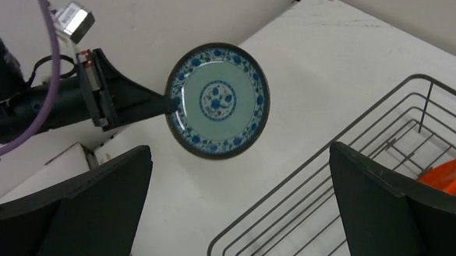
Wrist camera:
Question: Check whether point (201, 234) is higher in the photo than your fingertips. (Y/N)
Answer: N

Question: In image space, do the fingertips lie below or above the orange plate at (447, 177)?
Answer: above

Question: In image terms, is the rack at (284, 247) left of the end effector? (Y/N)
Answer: N

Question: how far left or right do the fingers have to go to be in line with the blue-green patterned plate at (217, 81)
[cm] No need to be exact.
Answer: 4 centimetres left

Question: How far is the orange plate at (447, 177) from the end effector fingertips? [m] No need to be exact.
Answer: 0.33 metres

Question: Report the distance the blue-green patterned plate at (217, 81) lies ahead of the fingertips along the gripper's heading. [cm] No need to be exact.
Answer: 21 centimetres

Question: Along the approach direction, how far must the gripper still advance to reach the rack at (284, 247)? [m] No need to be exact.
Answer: 0.06 metres

